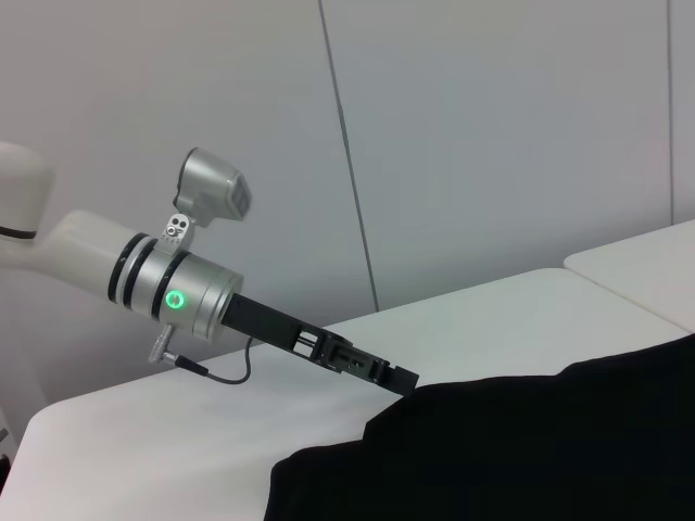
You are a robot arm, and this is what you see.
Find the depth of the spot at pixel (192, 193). 0.461 m
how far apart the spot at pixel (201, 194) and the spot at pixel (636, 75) 0.553 m
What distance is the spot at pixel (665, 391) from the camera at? 0.485 m
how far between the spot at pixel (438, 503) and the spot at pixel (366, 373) 0.100 m
